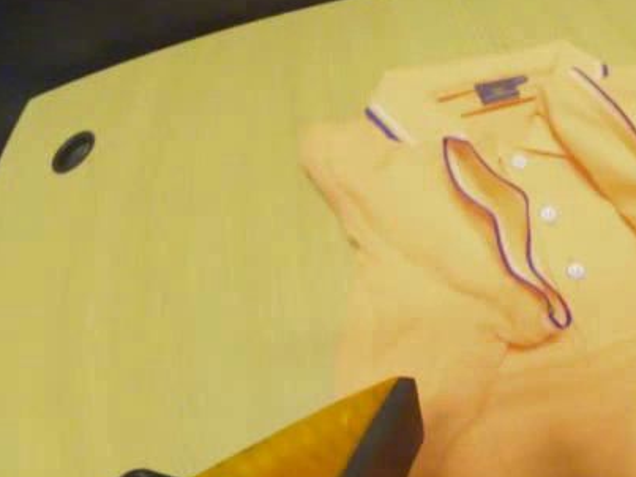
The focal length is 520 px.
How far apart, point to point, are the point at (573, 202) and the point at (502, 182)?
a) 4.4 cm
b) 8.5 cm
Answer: a)
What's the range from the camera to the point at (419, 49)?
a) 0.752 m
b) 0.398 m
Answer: b)
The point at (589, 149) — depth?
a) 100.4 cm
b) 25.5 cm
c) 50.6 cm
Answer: b)
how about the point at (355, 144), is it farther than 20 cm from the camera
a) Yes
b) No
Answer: a)
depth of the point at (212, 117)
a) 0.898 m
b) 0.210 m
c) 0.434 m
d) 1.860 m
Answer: c)
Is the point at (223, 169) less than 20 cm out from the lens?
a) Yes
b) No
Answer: b)
